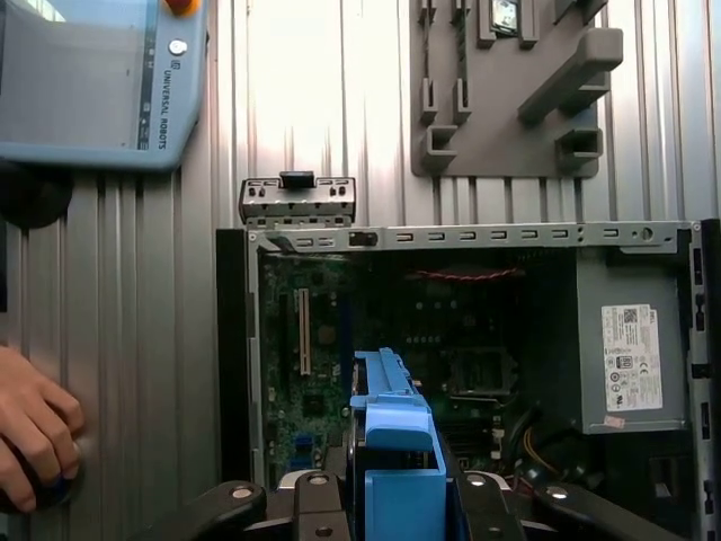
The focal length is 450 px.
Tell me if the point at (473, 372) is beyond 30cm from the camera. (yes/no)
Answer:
yes
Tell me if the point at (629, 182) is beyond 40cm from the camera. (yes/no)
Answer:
yes
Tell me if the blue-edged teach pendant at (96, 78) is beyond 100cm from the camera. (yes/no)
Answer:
no
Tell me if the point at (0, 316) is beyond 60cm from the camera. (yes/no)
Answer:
no
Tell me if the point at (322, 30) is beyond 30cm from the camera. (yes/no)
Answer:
yes
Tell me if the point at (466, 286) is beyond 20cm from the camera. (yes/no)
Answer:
yes
